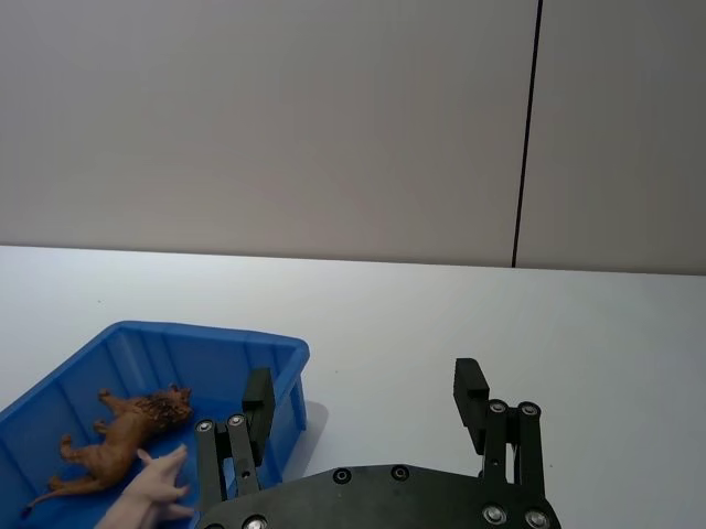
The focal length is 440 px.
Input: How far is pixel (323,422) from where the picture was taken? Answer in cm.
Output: 34.7 cm
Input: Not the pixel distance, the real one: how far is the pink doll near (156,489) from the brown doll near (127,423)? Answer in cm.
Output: 6.8 cm
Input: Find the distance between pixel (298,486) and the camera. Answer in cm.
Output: 11.4 cm
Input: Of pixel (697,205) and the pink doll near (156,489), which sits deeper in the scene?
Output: pixel (697,205)
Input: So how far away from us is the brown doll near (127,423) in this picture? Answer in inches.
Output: 12.5 in
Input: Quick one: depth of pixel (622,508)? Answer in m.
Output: 0.268 m
